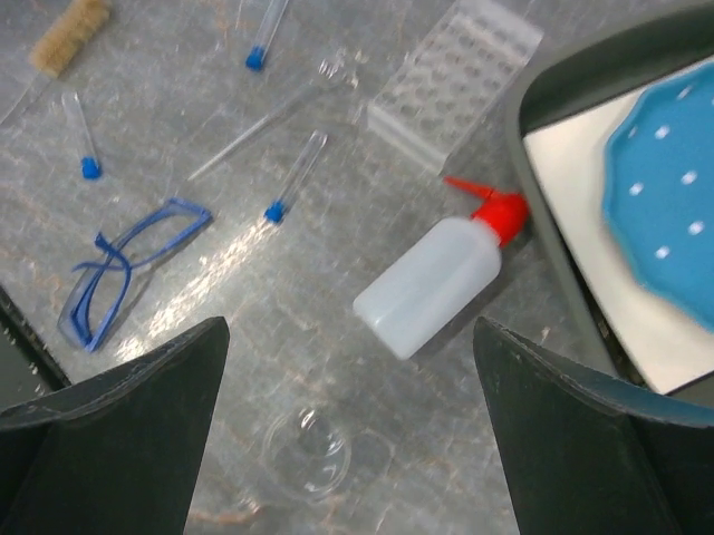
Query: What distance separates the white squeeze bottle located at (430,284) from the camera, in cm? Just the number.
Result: 30.8
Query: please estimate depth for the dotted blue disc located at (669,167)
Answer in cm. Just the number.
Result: 30.9
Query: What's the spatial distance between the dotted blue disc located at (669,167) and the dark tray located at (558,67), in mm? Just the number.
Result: 108
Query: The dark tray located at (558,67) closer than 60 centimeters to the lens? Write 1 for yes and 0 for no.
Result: 1
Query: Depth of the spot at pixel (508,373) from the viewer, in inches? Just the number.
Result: 4.6
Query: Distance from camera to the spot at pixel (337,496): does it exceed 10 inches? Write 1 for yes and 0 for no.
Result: 1
